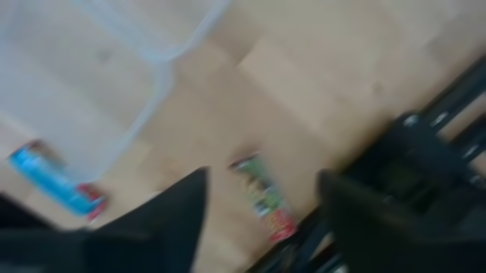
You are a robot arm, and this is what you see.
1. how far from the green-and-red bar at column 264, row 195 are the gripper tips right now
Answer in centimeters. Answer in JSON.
{"value_cm": 20.0}
